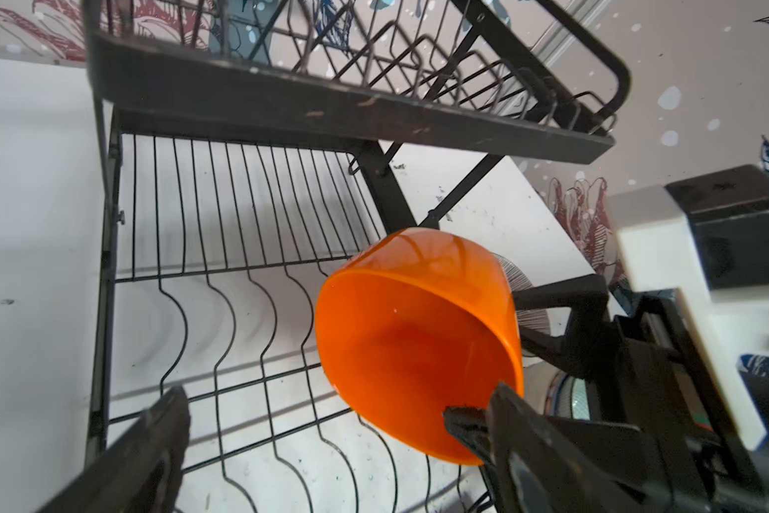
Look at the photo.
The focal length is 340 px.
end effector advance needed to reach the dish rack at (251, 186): 282 millimeters
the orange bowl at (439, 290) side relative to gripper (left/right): right
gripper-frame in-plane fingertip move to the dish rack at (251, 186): 91 millimeters left and 60 millimeters down
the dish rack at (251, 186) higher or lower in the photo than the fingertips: higher
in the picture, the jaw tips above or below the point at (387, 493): above
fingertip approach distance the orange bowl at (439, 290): 58 millimeters
